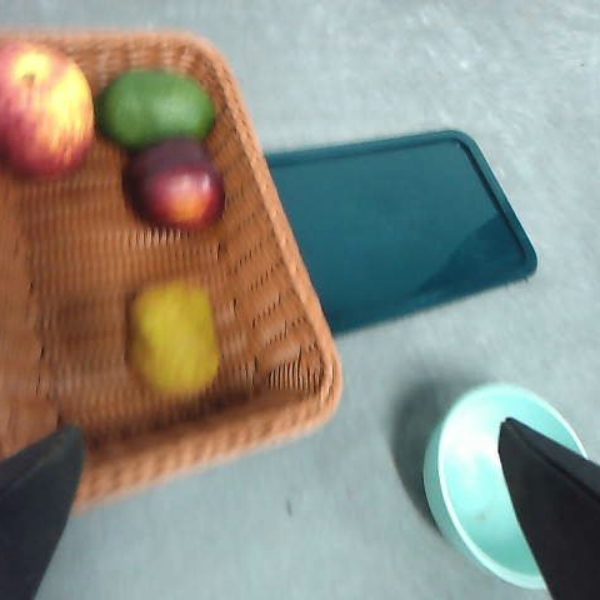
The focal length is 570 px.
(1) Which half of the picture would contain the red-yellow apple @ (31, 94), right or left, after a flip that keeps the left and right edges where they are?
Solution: left
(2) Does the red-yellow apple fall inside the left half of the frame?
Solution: yes
